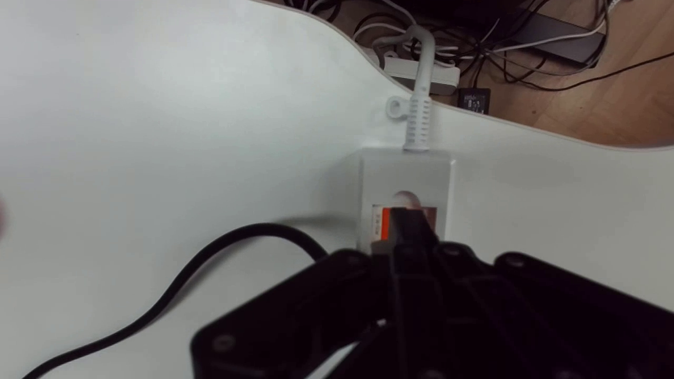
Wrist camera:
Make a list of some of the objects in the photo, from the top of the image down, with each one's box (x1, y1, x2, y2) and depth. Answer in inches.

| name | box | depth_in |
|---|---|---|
| white cable | [372, 25, 435, 152] | 8.3 |
| white power strip | [362, 47, 460, 95] | 34.9 |
| black power adapter | [457, 88, 491, 114] | 36.5 |
| black cable | [23, 223, 328, 379] | 8.1 |

